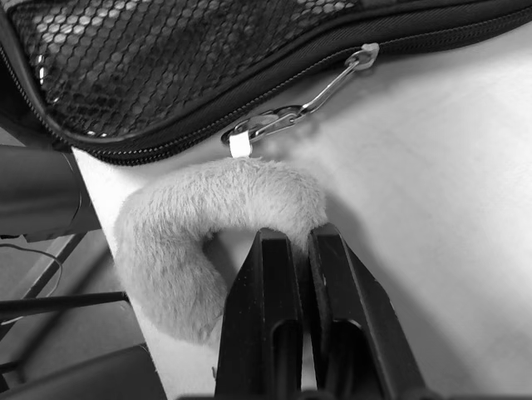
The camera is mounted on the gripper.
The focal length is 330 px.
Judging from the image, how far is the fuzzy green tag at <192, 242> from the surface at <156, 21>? around 8.0 cm
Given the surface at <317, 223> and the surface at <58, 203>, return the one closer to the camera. the surface at <317, 223>
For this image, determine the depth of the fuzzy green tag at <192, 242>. around 9.6 cm
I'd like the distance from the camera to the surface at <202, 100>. around 10.5 cm
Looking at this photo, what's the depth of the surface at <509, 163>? around 10.2 cm
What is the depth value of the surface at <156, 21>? around 11.5 cm
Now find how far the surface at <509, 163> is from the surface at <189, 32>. around 11.4 cm
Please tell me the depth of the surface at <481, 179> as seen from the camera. around 10.1 cm
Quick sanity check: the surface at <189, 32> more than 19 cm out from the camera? no
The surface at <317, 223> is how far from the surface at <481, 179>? around 5.7 cm
